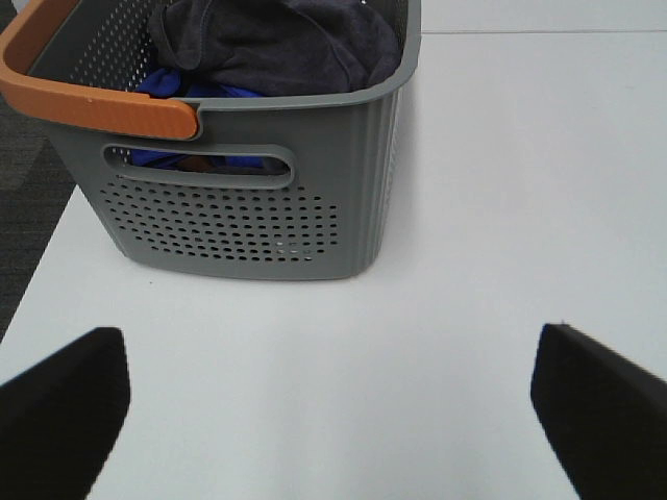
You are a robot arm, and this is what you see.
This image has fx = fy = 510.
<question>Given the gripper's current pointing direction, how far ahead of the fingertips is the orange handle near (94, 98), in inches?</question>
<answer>7.4</answer>
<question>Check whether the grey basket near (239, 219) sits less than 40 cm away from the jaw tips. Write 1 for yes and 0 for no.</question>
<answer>1</answer>
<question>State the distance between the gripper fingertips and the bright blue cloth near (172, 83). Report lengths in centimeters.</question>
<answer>44.3</answer>
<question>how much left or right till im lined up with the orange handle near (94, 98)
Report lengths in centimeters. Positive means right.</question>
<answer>-12.6</answer>
